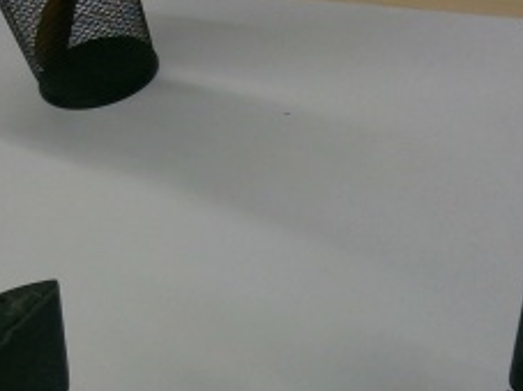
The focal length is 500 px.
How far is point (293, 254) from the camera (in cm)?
22.2
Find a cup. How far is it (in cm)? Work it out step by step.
Position in the image: (84, 49)
Opposite edges: (24, 51), (153, 51)
Size in the image = 153 - 24 = 129 px
Actual size: about 7.7 cm
Depth = focal length * actual size / size in the image = 500 * 7.7 / 129 = 29.8 cm
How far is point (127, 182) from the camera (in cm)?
26.7
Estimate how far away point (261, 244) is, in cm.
22.7
